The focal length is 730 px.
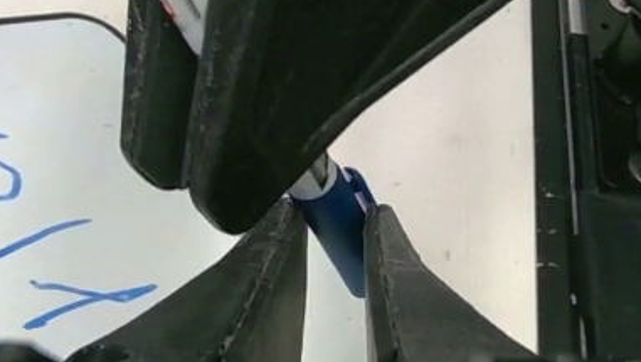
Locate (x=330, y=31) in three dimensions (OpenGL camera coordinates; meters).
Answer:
(0.002, 0.022, -0.104)

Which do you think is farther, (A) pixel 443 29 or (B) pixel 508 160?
(B) pixel 508 160

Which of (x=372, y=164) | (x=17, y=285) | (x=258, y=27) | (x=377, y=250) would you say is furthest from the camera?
(x=372, y=164)

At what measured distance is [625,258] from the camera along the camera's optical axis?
1.515 feet

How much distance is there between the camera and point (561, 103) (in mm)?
530

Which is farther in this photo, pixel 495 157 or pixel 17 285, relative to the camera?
pixel 495 157

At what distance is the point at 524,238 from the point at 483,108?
104 mm

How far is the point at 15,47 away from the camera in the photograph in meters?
0.422

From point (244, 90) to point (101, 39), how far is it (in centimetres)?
40.4

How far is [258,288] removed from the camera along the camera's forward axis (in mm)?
98

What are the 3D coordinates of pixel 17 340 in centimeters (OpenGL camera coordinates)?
(-11.2, -5.9, -28.0)

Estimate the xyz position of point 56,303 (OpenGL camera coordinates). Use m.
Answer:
(-0.105, -0.049, -0.299)

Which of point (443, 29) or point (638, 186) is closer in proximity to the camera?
point (443, 29)

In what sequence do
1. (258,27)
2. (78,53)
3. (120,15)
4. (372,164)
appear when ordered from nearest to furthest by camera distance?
(258,27) → (78,53) → (372,164) → (120,15)

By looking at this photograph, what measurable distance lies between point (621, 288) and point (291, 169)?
0.397m

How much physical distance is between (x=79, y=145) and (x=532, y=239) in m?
0.278

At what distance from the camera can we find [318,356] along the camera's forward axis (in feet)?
1.114

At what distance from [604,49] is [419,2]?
0.472 m

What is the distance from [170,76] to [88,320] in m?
0.217

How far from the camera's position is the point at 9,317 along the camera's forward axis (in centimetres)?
28.5

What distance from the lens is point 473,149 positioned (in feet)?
1.629

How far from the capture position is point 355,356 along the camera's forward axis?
35.0cm

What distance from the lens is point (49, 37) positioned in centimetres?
44.5
